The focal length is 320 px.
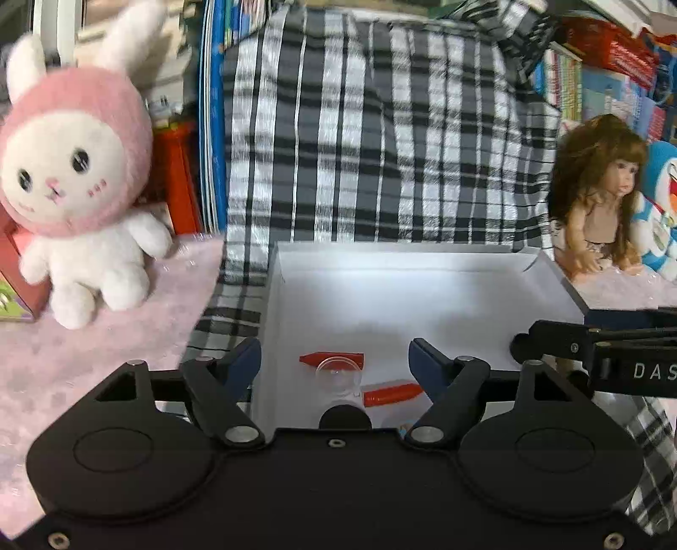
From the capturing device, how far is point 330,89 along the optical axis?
0.907ft

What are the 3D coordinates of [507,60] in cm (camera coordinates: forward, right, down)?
(28.2, 20.9, -25.1)

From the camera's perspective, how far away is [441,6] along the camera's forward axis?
0.456 meters

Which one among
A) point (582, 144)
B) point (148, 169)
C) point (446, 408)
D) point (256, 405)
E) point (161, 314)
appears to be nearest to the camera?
point (446, 408)

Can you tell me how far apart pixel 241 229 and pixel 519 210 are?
0.320 m

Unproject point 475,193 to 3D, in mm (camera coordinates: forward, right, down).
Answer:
(328, 158, -82)

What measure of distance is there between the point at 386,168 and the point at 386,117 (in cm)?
5.5

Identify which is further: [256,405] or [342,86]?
[342,86]

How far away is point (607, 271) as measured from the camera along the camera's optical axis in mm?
348

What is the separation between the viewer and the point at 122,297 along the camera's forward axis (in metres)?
0.249

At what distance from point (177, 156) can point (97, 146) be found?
122 mm

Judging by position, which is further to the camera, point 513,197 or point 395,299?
point 513,197

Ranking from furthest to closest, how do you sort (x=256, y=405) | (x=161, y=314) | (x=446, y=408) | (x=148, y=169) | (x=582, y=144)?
(x=582, y=144) > (x=161, y=314) > (x=148, y=169) > (x=256, y=405) > (x=446, y=408)

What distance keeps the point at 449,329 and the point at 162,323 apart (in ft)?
0.833

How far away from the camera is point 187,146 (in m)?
0.297

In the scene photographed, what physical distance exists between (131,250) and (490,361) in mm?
343

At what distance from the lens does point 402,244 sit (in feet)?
0.994

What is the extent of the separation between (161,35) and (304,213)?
242 mm

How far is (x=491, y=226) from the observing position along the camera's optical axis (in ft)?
1.113

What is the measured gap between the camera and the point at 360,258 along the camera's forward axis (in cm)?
30.7

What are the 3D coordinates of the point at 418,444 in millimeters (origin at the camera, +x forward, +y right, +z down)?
(56, 17, 37)

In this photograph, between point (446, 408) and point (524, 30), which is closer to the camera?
point (446, 408)

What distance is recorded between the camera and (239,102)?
0.257 metres
